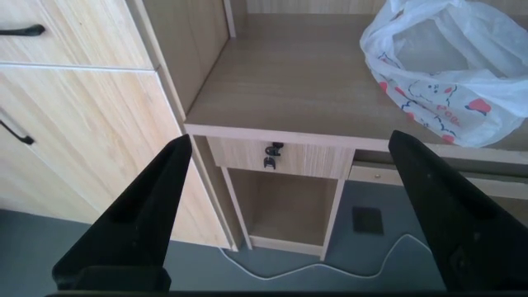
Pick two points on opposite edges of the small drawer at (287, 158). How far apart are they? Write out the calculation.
True span ≈ 28.1 cm
Edges: (212, 151), (350, 164)
Span in the image = √((350 − 212)² + (164 − 151)²) = 139 px
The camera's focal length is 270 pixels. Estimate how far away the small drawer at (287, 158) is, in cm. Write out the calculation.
Distance = focal length × true span / span in the image = 270 × 28.1 / 139 = 54.6 cm
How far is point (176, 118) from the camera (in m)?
0.499
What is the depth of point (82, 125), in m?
0.559
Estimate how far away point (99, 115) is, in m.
0.526
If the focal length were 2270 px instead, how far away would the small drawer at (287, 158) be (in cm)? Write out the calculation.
Distance = focal length × true span / span in the image = 2270 × 28.1 / 139 = 458.9 cm
